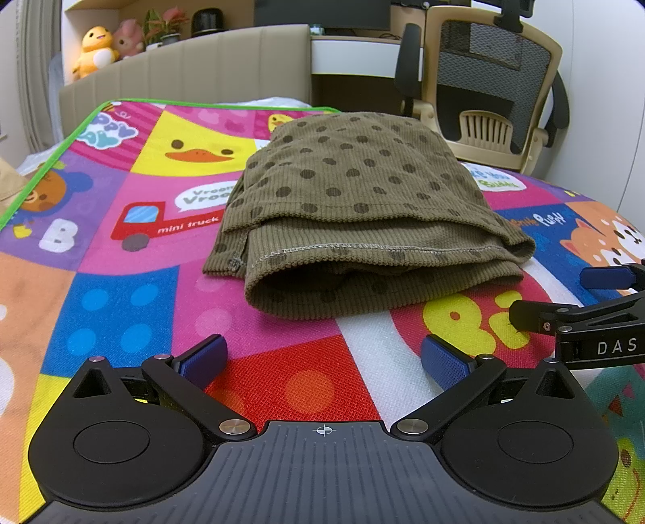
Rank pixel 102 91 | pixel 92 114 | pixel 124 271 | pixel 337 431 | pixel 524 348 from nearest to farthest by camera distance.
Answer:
1. pixel 337 431
2. pixel 524 348
3. pixel 124 271
4. pixel 92 114
5. pixel 102 91

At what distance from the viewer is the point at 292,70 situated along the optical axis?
1000 millimetres

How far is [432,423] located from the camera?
0.061m

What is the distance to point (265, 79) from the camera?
3.329 ft

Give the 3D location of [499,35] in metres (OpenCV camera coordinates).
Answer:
(0.479, -0.652, 0.567)

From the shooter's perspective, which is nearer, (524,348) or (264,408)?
(264,408)

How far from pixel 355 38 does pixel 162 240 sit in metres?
1.184

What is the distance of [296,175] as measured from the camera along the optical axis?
195mm

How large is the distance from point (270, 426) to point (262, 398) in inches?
2.97

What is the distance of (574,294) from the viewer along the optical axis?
18.6cm

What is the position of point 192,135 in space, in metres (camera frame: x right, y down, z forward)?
(-0.237, -0.224, 0.449)

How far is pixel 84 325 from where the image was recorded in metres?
0.150

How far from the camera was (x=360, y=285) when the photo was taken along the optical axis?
0.179 meters

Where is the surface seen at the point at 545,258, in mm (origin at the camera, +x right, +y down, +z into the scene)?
(193, -7, 223)

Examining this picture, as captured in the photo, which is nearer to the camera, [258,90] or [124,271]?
[124,271]

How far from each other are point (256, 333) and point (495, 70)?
991 millimetres

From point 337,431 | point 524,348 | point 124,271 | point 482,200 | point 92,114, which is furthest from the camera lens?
point 92,114

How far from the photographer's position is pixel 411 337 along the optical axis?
16.0 centimetres

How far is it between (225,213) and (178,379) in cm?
13.1

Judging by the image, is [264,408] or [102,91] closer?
[264,408]

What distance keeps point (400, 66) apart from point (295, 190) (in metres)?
0.771

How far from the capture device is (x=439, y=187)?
211 mm

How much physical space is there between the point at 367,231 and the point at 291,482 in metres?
0.146
